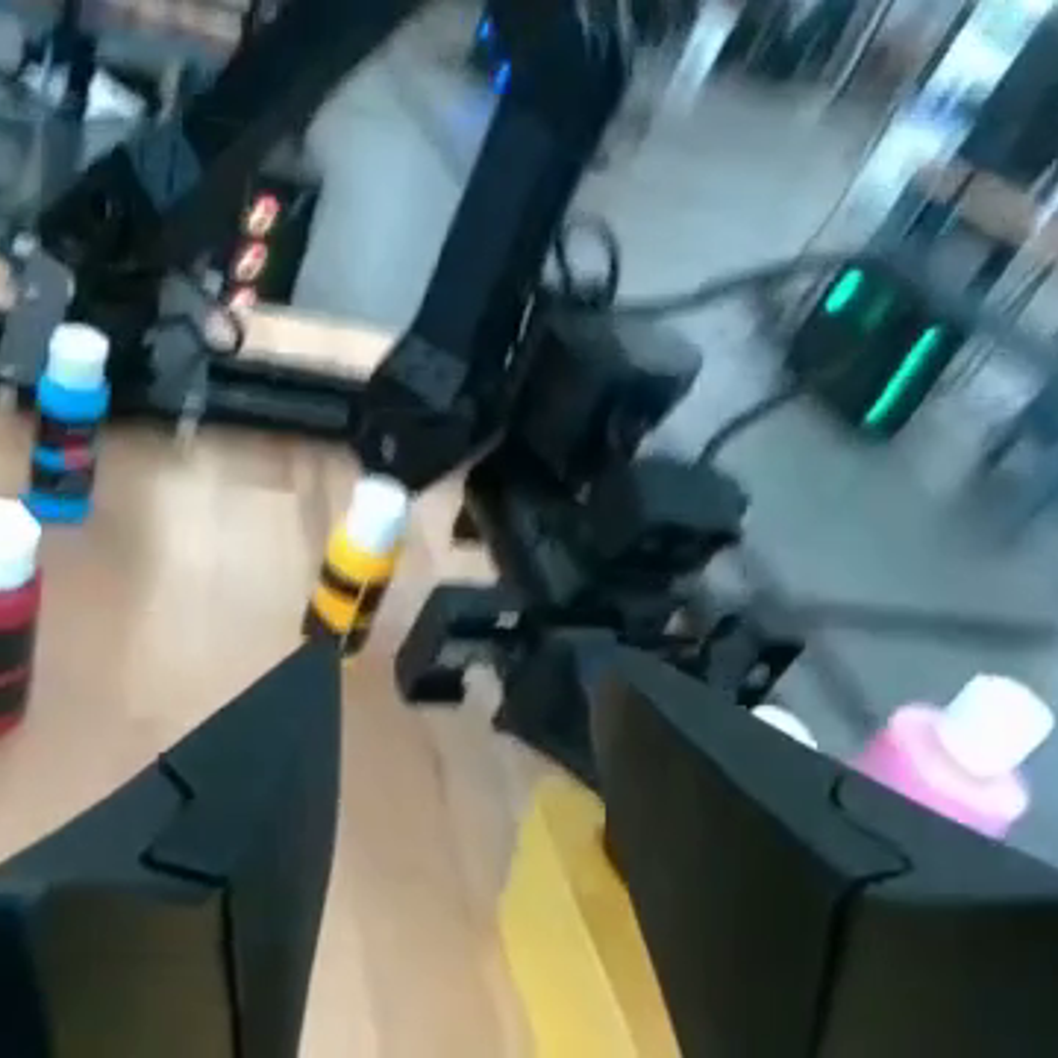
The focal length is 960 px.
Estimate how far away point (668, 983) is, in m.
0.086
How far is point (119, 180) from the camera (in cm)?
51.9
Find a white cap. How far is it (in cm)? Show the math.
Location: (997, 718)
Edge pixels: (955, 761), (1028, 689)
Size in the image = √((1028 − 955)² + (761 − 689)²) = 103 px
True size ≈ 3.5 cm
Depth = focal length × true size / size in the image = 960 × 3.5 / 103 = 32.6 cm
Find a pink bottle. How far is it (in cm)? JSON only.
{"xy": [944, 753], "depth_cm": 31.5}
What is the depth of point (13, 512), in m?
0.344
